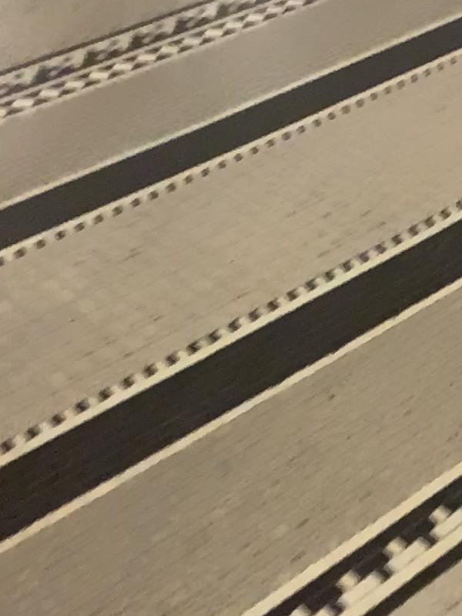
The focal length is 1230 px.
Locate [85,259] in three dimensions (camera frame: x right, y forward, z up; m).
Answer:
(-0.24, 2.08, 0.08)

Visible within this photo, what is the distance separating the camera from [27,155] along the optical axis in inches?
95.3

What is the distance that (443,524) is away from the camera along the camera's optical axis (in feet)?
4.90

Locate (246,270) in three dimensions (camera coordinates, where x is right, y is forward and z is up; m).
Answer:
(0.03, 2.01, 0.06)

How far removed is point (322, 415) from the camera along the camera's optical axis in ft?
5.56

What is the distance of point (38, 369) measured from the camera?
183 cm

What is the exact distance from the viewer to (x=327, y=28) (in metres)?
2.86

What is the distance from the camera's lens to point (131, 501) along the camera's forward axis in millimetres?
1577

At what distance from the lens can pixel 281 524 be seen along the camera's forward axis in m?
1.52

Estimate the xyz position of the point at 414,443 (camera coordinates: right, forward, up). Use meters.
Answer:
(0.25, 1.63, -0.18)

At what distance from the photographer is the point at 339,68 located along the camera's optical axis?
266 cm

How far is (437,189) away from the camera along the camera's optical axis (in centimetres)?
219
